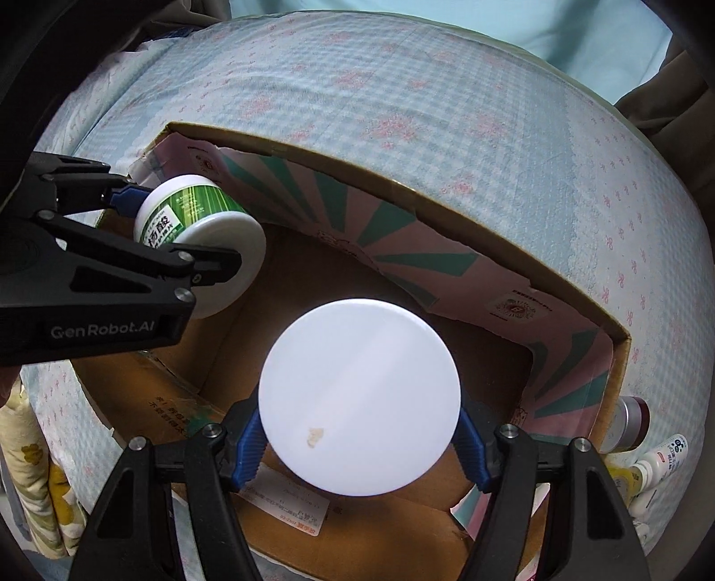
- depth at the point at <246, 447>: 7.3 cm
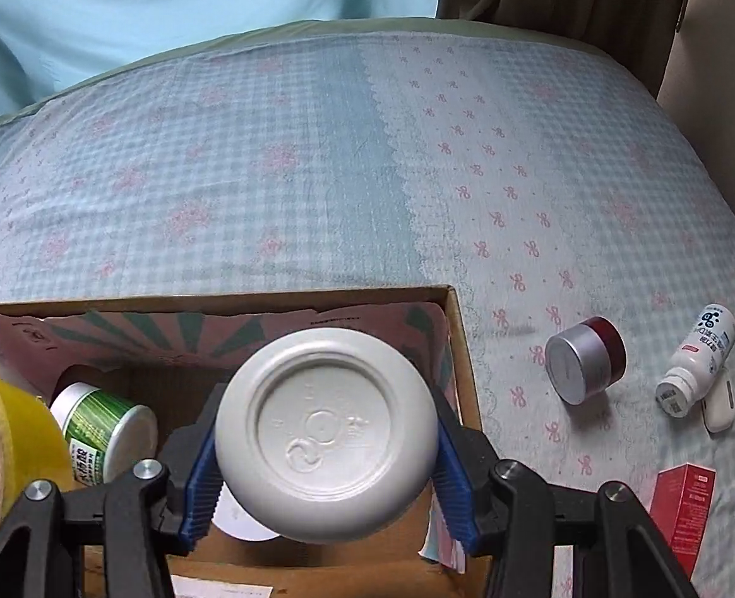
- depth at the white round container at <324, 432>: 8.3 cm
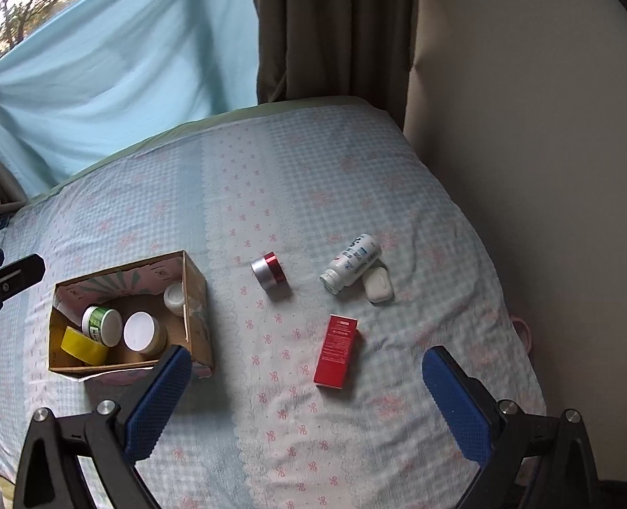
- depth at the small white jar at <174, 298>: 39.4 cm
